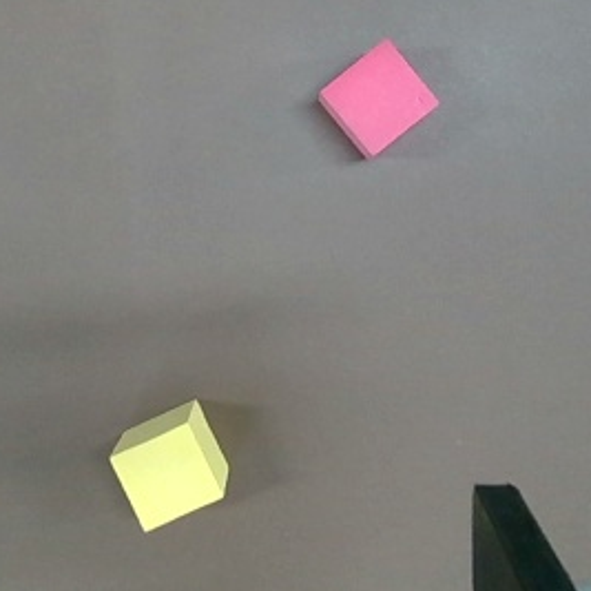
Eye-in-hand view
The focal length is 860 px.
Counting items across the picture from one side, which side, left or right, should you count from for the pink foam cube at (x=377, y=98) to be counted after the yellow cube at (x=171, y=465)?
left

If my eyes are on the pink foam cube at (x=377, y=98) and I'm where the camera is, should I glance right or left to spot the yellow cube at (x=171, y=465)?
left

